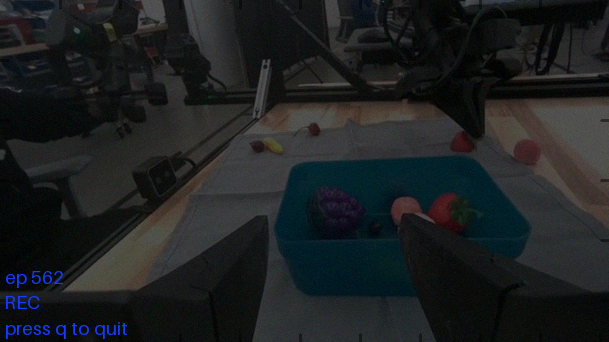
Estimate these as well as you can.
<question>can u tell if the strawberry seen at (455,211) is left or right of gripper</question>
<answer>I'd say right.</answer>
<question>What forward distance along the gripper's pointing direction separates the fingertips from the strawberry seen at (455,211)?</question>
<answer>Close to 0.158 meters.</answer>
